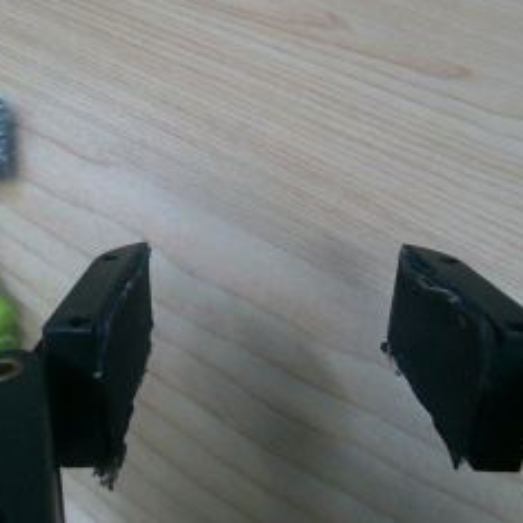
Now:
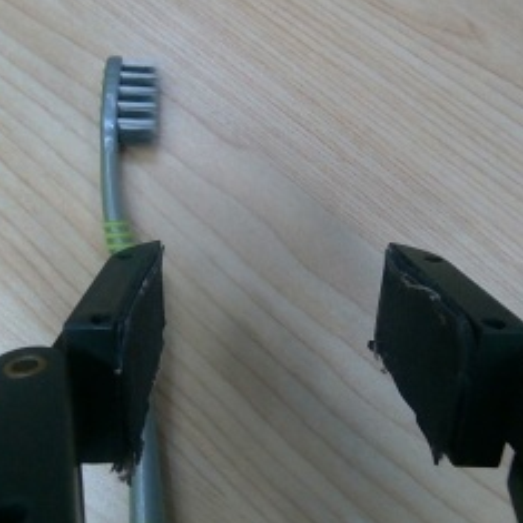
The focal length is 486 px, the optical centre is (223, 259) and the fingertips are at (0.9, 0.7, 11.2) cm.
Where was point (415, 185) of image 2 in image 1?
[299, 171]
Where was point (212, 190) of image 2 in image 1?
[78, 211]
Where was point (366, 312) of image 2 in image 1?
[269, 313]
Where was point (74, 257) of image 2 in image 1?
out of view
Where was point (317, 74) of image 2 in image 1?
[180, 83]
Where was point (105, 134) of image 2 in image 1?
out of view
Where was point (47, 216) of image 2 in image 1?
out of view
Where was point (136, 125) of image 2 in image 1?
out of view
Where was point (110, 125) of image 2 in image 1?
out of view
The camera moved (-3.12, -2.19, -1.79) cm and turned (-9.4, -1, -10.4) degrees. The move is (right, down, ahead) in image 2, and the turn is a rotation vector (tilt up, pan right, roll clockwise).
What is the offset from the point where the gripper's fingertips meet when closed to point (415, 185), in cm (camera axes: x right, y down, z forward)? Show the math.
In image 1: (299, 171)
Lens distortion: small
Corrected for the turn = (299, 171) rotated by (9.4, 1, 10.4) degrees = (334, 102)
Shift in y = 102 − 185 = -83 px
Pixels from centre = 102 − 259 = -157 px
Depth = (focal length × move down − pixels from centre × move ahead) / shift = (486 × (-2.19) − (-157) × (-1.79)) / (-83) = (-1064.34 − 281.03) / (-83) = -1345.37 / (-83) = 16.2 cm
Right of the camera = (x − centre x) × depth / focal length = (415 − 223) × 16.2 / 486 = 6.4 cm
Down from the camera = (y − centre y) × depth / focal length = (185 − 259) × 16.2 / 486 = -2.5 cm
From the fingertips = (right, down, depth) − fingertips = (6.4, -2.5, 16.2) − (0.9, 0.7, 11.2) = (5.5, -3.2, 5.0) cm
Would the fingertips close on that exact spot? no
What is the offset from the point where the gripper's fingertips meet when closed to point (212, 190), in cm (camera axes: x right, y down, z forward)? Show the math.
In image 1: (78, 211)
Lens distortion: small
Corrected for the turn = (78, 211) rotated by (9.4, 1, 10.4) degrees = (101, 103)
Shift in x = 101 − 212 = -111 px
Pixels from centre = 101 − 223 = -122 px
Depth = (focal length × move right − pixels from centre × move ahead) / shift = (486 × (-3.12) − (-122) × (-1.79)) / (-111) = (-1516.32 − 218.38) / (-111) = -1734.7 / (-111) = 15.6 cm
Right of the camera = (x − centre x) × depth / focal length = (212 − 223) × 15.6 / 486 = -0.4 cm
Down from the camera = (y − centre y) × depth / focal length = (190 − 259) × 15.6 / 486 = -2.2 cm
From the fingertips = (right, down, depth) − fingertips = (-0.4, -2.2, 15.6) − (0.9, 0.7, 11.2) = (-1.3, -2.9, 4.4) cm
Would the fingertips close on that exact spot? no
